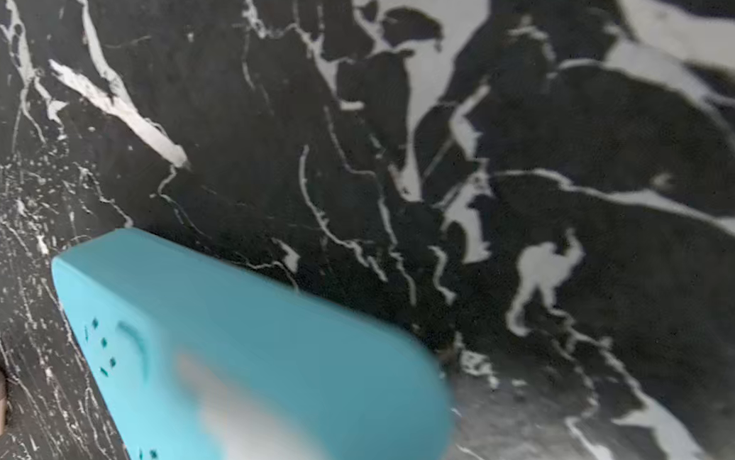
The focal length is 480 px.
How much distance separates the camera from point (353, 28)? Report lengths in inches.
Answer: Somewhere near 4.9 in.
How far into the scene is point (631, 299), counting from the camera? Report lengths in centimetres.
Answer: The depth is 11.0 cm.
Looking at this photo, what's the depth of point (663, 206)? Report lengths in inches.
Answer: I'd estimate 4.2 in.
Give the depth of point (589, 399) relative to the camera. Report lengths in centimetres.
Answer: I'd say 11.6 cm.
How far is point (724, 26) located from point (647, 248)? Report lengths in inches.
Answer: That's roughly 1.4 in.
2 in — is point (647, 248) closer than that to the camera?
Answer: no
